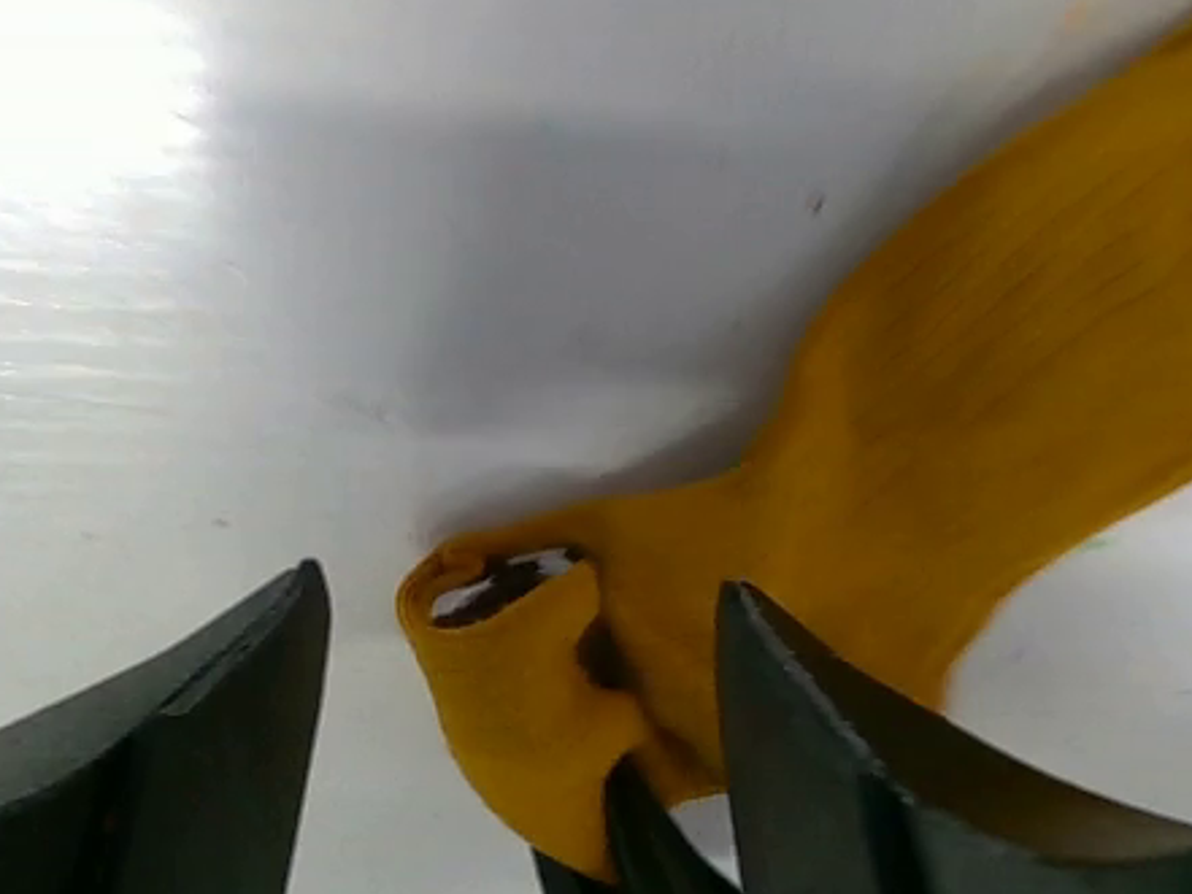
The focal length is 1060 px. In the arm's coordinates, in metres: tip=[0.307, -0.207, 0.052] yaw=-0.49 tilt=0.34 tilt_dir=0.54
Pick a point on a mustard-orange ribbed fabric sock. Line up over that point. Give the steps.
Mustard-orange ribbed fabric sock: pixel (1190, 257)
Going straight down, the gripper lands at: (490, 451)
Gap right in the image ≈ 0.113 m
Gap up in the image ≈ 0.033 m
Image right, in the arm's axes = (cos(yaw), sin(yaw)) = (cos(-0.49), sin(-0.49)) = (0.882, -0.471)
Image up, in the arm's axes = (-sin(yaw), cos(yaw)) = (0.471, 0.882)
Move = gap right × image right + gap up × image up = 0.113 × (0.882, -0.471) + 0.033 × (0.471, 0.882) = (0.115, -0.024) m
Target = tip + move = (0.307, -0.207) + (0.115, -0.024) = (0.422, -0.231) m
Distance to move = √(0.115² + (-0.024)²) = 0.117 m
Lined up before moving (within 0.02 m)? 0.117 ≥ 0.02, so no
